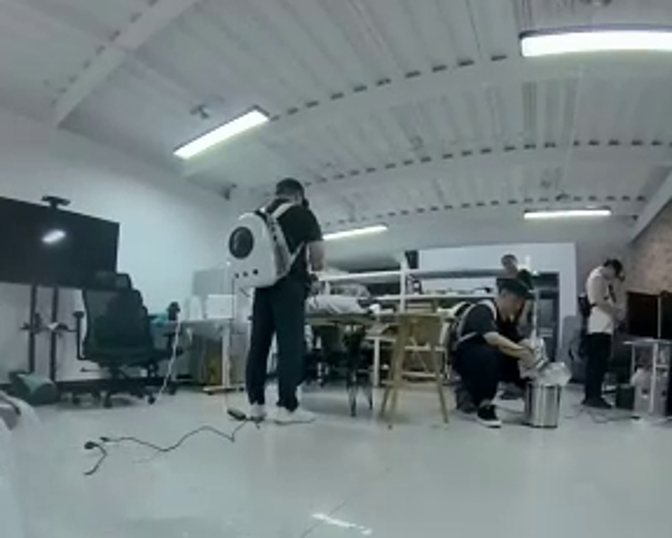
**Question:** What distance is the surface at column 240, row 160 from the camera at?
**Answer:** Approx. 4676 millimetres.

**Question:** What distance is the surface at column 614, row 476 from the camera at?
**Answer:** Approx. 1063 millimetres.

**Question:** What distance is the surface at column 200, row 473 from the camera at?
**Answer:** Approx. 1035 millimetres.

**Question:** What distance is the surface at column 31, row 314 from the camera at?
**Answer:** Approx. 2496 millimetres.

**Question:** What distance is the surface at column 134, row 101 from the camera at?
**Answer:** Approx. 3287 millimetres.

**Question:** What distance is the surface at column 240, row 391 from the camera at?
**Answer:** Approx. 3580 millimetres.

